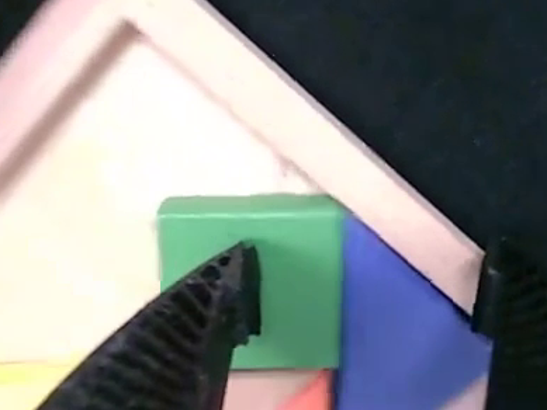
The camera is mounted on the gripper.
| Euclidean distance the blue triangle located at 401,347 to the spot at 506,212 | 36 mm. |
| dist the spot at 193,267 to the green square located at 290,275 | 19 mm. |
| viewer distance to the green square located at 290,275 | 125 mm. |
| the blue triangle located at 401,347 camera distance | 134 mm. |
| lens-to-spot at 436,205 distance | 127 mm. |
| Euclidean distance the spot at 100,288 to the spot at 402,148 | 67 mm. |
